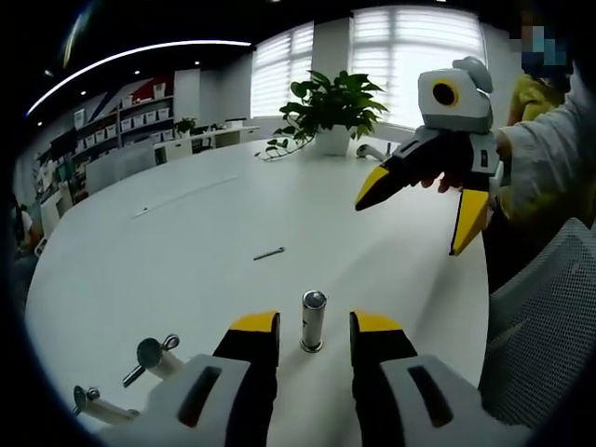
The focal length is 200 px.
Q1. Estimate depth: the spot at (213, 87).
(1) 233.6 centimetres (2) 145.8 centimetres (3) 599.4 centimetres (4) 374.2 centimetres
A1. 4

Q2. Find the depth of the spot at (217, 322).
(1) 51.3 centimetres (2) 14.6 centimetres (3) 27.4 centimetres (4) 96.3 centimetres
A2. 2

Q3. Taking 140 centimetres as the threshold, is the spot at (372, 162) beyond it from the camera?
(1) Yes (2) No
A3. 2

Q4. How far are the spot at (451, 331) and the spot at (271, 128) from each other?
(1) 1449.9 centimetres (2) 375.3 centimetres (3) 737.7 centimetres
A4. 2

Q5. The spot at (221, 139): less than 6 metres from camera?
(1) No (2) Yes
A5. 2

